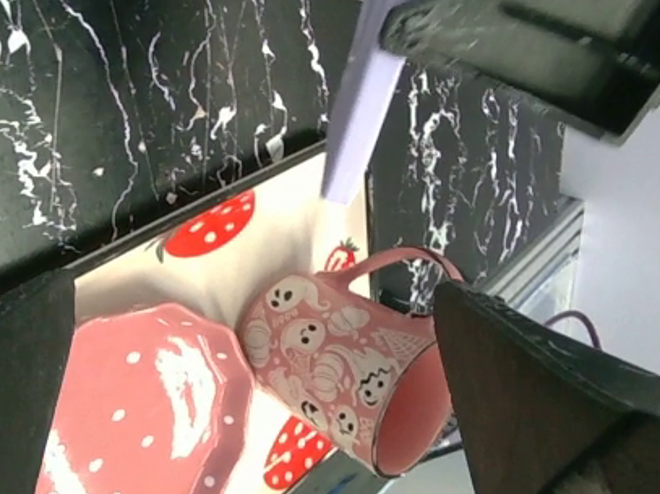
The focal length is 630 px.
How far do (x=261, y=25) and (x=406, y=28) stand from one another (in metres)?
0.184

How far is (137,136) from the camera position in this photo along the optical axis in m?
0.312

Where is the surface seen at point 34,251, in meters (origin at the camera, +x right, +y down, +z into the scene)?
(-0.141, 0.003, 0.290)

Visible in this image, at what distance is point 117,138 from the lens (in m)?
0.304

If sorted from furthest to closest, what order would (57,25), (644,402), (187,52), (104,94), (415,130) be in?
(415,130)
(187,52)
(104,94)
(57,25)
(644,402)

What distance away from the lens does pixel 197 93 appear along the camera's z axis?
1.087ft

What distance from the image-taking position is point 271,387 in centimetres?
39.4

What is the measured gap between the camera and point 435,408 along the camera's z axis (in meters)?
0.383

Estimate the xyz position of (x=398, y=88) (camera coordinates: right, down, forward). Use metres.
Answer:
(0.050, -0.117, 0.466)

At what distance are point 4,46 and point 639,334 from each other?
86.4 centimetres

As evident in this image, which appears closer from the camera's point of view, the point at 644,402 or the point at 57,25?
the point at 644,402

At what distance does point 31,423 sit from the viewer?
0.118 metres

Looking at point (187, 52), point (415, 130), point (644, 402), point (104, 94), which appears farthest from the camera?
point (415, 130)

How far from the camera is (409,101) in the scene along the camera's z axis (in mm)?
483

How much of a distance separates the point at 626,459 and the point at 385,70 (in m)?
0.150

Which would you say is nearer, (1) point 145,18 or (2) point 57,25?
(2) point 57,25

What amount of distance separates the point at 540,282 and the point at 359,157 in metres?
0.650

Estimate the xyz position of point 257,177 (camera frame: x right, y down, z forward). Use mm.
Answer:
(-43, -41, 364)

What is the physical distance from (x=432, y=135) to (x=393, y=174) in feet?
0.175

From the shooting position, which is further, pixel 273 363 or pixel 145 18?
pixel 273 363

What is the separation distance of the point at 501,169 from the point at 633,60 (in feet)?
1.486

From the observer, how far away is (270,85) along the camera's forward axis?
0.370m

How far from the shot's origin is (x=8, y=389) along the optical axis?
10.6 centimetres
